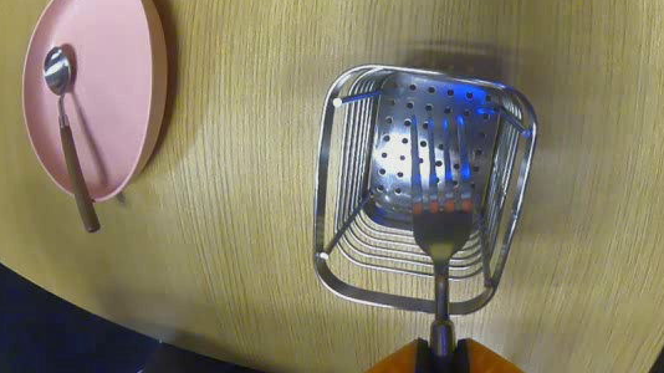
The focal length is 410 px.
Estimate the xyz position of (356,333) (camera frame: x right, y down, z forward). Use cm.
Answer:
(1.3, 13.0, 29.8)

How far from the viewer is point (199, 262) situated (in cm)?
32.7

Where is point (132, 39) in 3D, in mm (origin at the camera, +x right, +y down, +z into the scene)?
(-163, -124, 270)

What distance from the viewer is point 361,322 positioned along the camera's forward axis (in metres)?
0.29

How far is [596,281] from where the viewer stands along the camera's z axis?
222 millimetres

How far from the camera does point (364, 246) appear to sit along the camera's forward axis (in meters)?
0.26

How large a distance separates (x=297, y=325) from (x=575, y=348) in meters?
0.22

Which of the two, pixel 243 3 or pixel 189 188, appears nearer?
pixel 243 3

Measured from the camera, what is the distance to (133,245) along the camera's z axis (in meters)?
0.35

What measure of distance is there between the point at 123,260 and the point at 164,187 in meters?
0.13

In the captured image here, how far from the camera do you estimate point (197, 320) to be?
359 mm

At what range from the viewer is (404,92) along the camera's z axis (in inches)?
8.26

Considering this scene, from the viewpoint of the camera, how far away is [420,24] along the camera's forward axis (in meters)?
0.21

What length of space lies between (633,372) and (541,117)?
0.26 metres

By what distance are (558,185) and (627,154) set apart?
1.90 inches

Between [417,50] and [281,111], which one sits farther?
[281,111]

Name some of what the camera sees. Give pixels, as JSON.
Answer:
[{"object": "wire cutlery holder", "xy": [424, 183]}]
